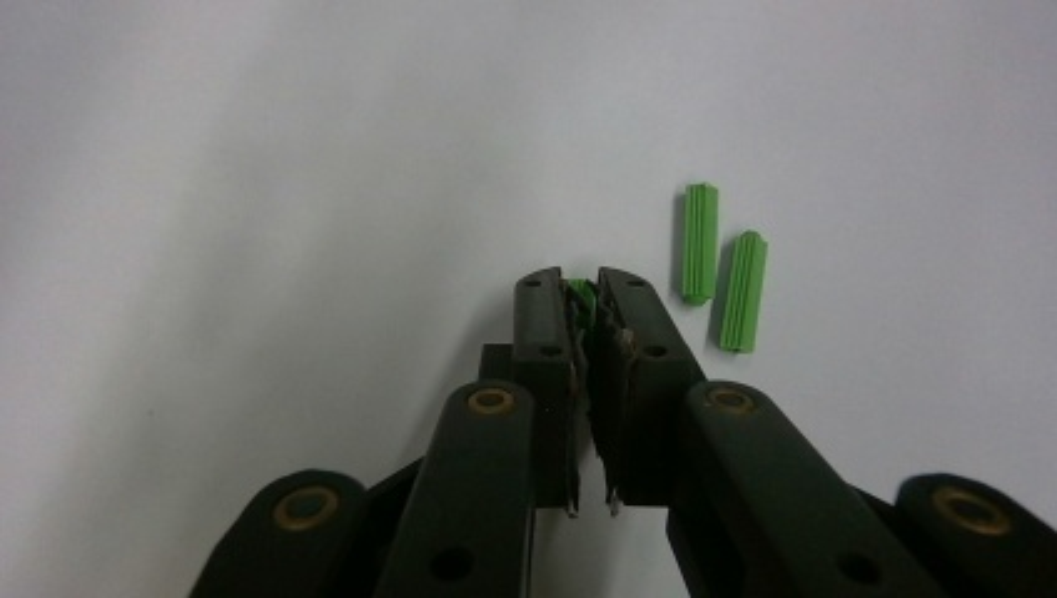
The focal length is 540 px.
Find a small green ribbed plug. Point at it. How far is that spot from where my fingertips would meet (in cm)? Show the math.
Where the fingertips would meet: at (574, 335), depth ≈ 11.4 cm
Small green ribbed plug: at (751, 245), depth ≈ 11.6 cm
Forward = object depth - fingertip depth = 11.6 - 11.4 = 0.2 cm
Right of the fingertips ≈ 3.8 cm
Down from the fingertips ≈ -1.9 cm
Distance = √(forward² + right² + down²) = √(0.2² + 3.8² + (-1.9)²) = 4.3 cm
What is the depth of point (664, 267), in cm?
11.8
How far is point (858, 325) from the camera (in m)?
0.118
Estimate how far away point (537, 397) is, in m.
0.078
